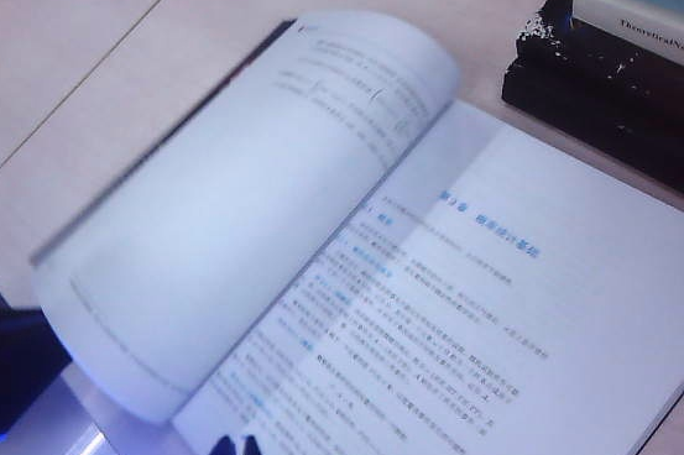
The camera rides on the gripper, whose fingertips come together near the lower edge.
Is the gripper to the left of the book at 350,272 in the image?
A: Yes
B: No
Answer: A
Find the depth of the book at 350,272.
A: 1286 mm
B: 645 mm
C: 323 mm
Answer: C
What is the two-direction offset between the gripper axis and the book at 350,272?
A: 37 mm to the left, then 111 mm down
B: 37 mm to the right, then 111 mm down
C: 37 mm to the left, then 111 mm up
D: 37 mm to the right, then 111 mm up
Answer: B
